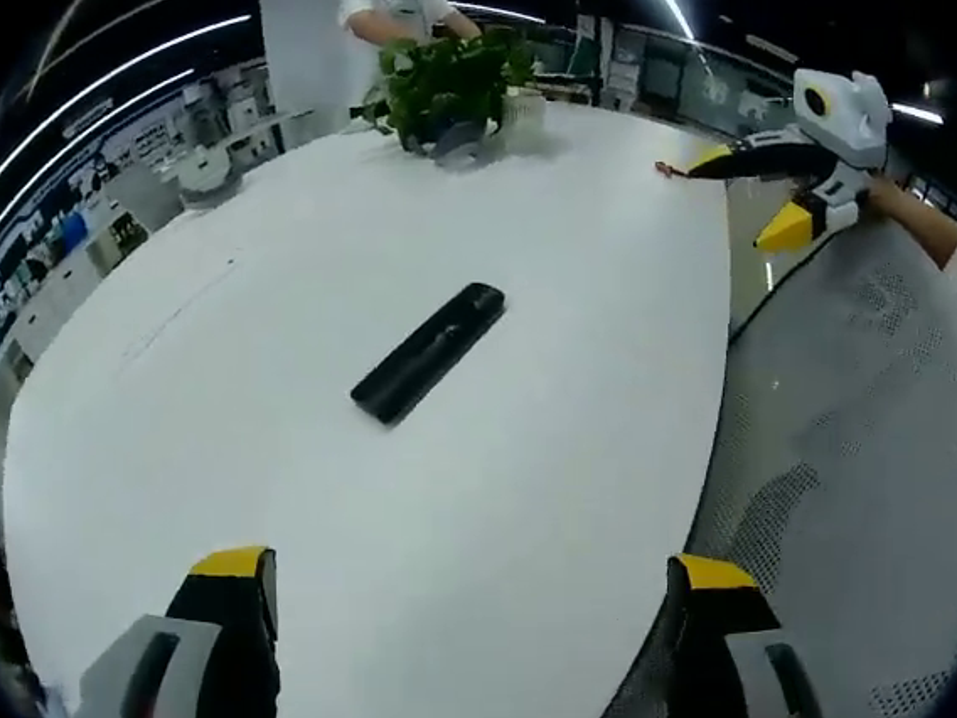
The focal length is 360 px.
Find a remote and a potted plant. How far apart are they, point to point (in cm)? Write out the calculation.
Remote: pixel (428, 351), depth ≈ 25.8 cm
Potted plant: pixel (450, 88), depth ≈ 50.5 cm
Offset in the image plane ≈ 53.6 cm
Depth offset = 50.5 − 25.8 = 24.7 cm
Straight-line distance = √(offset in the image plane² + depth offset²) = √(53.6² + 24.7²) = 59.0 cm
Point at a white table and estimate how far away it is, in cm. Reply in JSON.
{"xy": [255, 450], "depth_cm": 22.4}
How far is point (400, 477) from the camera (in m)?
0.213
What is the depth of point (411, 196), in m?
0.466
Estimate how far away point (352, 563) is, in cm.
17.9
